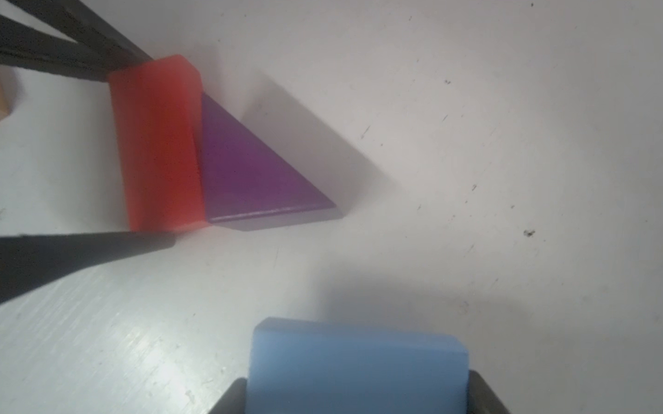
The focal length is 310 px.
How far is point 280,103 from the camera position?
127 mm

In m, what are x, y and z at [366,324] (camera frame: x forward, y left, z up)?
(0.116, -0.013, -0.040)

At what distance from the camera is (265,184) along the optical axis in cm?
10.2

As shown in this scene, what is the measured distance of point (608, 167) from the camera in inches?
4.78

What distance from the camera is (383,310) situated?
0.382 ft

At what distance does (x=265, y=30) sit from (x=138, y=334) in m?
0.125

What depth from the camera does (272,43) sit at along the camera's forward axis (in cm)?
12.9

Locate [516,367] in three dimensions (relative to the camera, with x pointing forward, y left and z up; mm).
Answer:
(113, -64, -53)

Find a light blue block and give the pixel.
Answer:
[353,381]

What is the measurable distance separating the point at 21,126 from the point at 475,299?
19.4 cm

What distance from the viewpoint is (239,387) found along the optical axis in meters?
0.086

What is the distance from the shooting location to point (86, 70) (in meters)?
0.111

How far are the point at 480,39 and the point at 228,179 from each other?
11.3cm

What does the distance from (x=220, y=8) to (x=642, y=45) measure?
0.562 feet

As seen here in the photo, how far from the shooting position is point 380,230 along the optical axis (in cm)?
12.0

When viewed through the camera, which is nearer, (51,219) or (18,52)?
(18,52)
